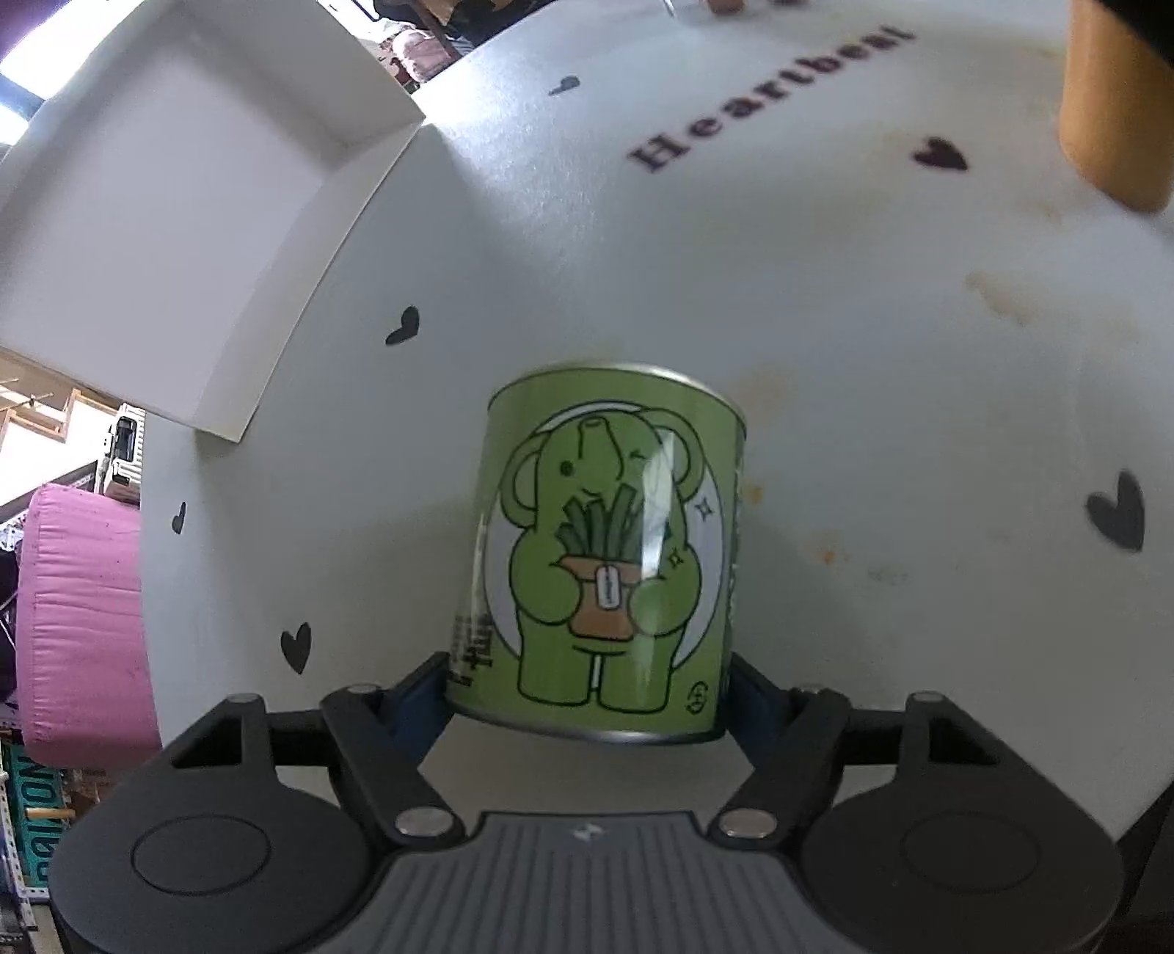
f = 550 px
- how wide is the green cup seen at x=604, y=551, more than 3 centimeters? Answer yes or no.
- yes
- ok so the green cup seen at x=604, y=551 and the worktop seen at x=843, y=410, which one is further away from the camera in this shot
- the worktop
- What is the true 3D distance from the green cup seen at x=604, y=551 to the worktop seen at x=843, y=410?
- 9.3 centimeters
